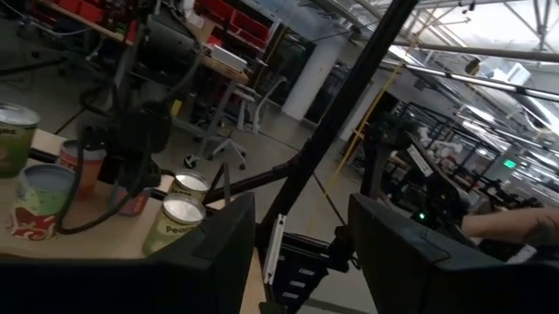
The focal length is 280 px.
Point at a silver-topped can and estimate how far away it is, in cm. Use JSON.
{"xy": [190, 186], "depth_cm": 50.5}
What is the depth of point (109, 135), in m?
0.419
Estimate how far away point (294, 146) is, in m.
4.726
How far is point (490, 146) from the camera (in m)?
4.800
